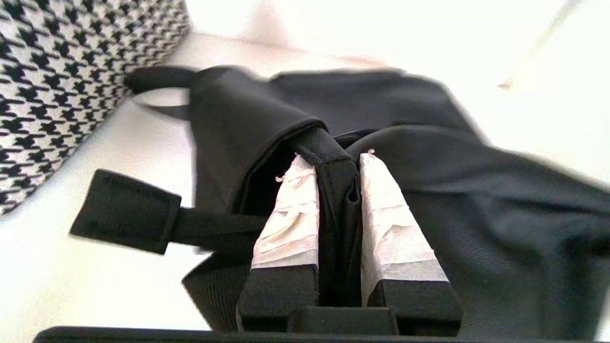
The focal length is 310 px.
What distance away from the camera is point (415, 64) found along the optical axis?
543mm

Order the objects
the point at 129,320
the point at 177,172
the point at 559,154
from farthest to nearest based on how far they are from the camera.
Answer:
1. the point at 559,154
2. the point at 177,172
3. the point at 129,320

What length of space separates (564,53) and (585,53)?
0.034m

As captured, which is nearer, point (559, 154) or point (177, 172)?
point (177, 172)

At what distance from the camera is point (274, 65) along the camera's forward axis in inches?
20.09

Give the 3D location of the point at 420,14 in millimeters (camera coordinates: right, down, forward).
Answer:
(172, -242, 467)

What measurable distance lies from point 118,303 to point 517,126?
2.064 ft

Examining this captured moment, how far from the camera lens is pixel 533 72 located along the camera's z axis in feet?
1.793

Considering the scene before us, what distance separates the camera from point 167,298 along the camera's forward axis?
266mm

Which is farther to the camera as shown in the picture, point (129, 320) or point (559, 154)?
point (559, 154)

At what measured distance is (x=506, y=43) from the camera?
0.503m

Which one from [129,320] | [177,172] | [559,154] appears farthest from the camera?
[559,154]

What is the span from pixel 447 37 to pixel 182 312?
52.6 centimetres

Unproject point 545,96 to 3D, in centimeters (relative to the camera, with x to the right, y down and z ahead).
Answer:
(40.9, -13.4, 53.0)

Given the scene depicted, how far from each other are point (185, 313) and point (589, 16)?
667mm

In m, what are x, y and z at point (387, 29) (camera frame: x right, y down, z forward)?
(0.126, -0.229, 0.486)

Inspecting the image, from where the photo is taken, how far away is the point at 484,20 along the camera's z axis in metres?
0.473

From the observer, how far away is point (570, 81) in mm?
488

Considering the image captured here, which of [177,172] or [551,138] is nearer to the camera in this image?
[177,172]

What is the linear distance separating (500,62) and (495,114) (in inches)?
3.45

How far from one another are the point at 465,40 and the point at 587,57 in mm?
174

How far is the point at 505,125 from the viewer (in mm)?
538

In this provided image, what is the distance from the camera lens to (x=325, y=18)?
47.6 centimetres
